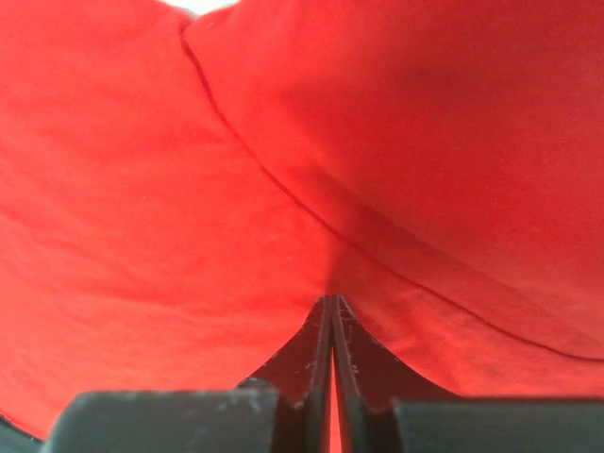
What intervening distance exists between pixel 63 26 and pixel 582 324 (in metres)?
0.20

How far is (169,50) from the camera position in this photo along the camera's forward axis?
0.387ft

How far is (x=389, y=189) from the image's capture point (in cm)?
11.6

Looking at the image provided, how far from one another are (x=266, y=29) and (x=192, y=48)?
27 millimetres

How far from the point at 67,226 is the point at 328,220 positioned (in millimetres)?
125

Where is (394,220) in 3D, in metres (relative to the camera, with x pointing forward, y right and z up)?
(0.122, 0.030, 0.004)

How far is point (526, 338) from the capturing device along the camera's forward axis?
0.438 feet

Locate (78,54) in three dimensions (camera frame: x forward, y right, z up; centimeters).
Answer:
(12.5, -7.7, 6.1)

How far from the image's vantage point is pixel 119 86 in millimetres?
128

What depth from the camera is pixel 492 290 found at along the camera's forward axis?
126 mm

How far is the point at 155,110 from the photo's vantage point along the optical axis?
0.418ft

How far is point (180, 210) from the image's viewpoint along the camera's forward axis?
0.14 m

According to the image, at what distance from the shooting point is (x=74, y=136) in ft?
0.47

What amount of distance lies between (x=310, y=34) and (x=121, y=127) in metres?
0.08

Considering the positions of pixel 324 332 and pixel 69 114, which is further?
pixel 69 114

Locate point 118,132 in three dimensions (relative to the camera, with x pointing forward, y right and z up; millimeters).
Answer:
(136, -69, 37)

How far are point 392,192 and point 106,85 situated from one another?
106mm

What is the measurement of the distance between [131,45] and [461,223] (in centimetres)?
12.2

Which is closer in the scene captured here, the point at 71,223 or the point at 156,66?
the point at 156,66

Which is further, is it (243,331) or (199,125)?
(243,331)

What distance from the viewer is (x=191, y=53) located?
0.382ft
